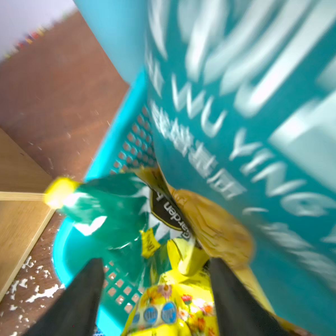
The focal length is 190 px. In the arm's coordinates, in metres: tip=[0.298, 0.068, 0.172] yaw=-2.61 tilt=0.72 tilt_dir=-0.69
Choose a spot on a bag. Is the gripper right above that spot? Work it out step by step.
Bag: at (290, 116)
Going straight down, the gripper lands at: (177, 253)
Offset right in the image ≈ 0.045 m
Offset up in the image ≈ 0.050 m
Image right, in the arm's axes = (cos(yaw), sin(yaw)) = (cos(-2.61), sin(-2.61)) = (-0.862, -0.507)
Image up, in the arm's axes = (-sin(yaw), cos(yaw)) = (0.507, -0.862)
Move = offset right × image right + offset up × image up = 0.045 × (-0.862, -0.507) + 0.050 × (0.507, -0.862) = (-0.013, -0.066) m
Target = tip + move = (0.298, 0.068) + (-0.013, -0.066) = (0.285, 0.002) m
Distance to move = √((-0.013)² + (-0.066)²) = 0.067 m
Lined up (within 0.02 m)? 0.067 ≥ 0.02, so no
